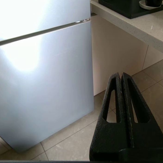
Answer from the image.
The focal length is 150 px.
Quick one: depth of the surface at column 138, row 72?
142.7 cm
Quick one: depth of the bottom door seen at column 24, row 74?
75.3 cm
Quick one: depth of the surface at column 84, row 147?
109.1 cm
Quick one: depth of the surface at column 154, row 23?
57.6 cm
